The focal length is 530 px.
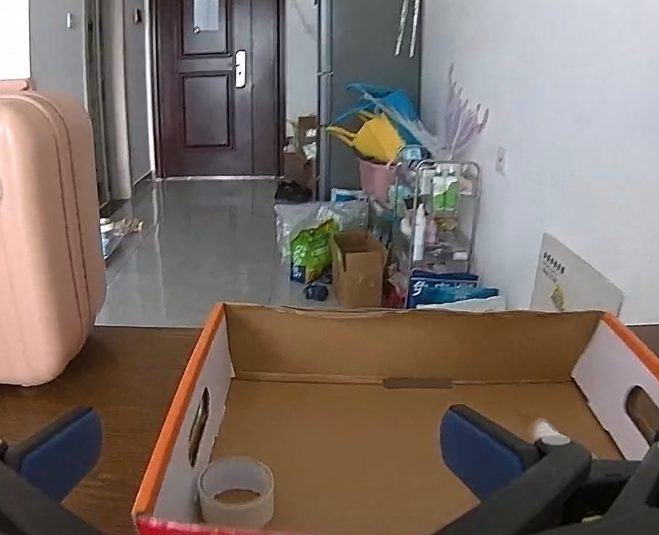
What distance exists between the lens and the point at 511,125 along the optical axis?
5.424ft

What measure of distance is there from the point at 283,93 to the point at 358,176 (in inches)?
74.94

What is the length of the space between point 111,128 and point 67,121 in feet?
11.97

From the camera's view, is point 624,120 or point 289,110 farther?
point 289,110

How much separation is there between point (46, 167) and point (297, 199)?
10.862 feet

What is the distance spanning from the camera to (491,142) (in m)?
1.84

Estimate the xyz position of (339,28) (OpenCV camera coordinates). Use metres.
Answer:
(0.075, -1.289, 2.682)

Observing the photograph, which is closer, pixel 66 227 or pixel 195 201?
pixel 66 227

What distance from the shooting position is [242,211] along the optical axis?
145.04 inches

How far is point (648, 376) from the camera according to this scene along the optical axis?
1.099ft

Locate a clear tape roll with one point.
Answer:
[237,493]

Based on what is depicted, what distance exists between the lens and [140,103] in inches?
160.77

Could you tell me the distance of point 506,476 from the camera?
104 mm

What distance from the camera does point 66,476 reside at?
10.6cm

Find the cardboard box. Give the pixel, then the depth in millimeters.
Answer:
(405,336), 416 millimeters

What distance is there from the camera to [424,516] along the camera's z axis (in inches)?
11.81

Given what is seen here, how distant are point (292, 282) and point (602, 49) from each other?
1.83 m

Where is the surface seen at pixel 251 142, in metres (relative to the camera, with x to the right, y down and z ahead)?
(-0.669, -1.095, 4.541)

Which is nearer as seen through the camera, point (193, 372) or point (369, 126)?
point (193, 372)
